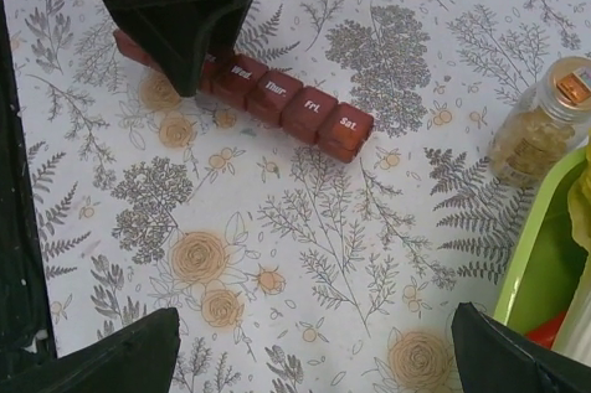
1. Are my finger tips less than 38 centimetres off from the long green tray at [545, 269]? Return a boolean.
True
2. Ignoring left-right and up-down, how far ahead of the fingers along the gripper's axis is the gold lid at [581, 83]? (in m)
Approximately 0.185 metres.
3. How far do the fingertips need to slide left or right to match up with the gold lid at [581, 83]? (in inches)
Close to 6.2 inches right.
